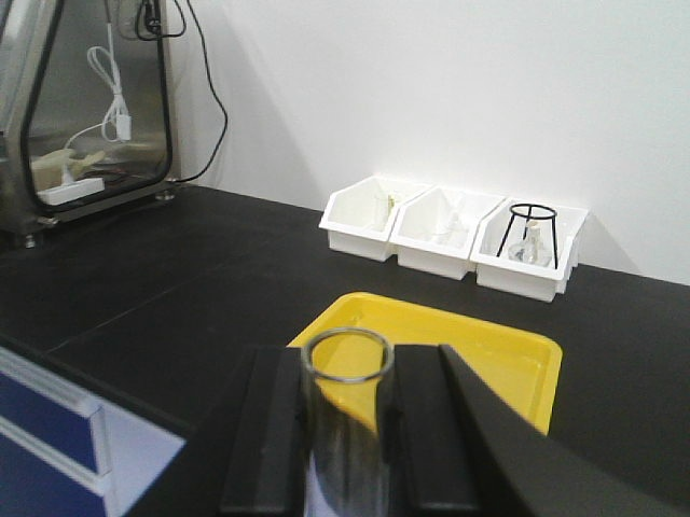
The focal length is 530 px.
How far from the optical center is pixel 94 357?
0.742m

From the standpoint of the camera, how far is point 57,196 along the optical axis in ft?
3.770

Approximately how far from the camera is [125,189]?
4.267ft

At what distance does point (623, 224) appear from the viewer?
3.344 feet

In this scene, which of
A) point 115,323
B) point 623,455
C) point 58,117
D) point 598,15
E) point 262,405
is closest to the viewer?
point 262,405

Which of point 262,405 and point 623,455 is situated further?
point 623,455

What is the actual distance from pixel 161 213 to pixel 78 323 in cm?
52.8

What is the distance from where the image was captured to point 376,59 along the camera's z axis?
3.834ft

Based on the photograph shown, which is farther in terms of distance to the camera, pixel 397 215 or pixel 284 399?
pixel 397 215

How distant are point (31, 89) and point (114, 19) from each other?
28.2cm

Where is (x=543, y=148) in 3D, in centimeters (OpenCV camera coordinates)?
(39.3, -18.4, 105.0)

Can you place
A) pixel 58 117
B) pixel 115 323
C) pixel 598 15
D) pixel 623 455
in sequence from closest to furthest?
pixel 623 455
pixel 115 323
pixel 598 15
pixel 58 117

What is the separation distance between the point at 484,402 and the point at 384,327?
0.733 metres

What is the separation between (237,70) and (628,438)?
3.831ft

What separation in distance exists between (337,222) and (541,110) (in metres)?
0.457

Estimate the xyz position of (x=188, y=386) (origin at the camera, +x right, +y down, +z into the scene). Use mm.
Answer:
(-199, 185, 685)

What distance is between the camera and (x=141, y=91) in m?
1.295

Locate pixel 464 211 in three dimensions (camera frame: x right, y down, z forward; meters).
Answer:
(0.262, -0.066, 1.160)

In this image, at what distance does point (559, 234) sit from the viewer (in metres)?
1.029

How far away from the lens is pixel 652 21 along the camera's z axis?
0.904 metres

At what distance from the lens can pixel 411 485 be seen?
0.255ft

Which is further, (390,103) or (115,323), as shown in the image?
(390,103)

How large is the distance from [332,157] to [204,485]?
1249 millimetres
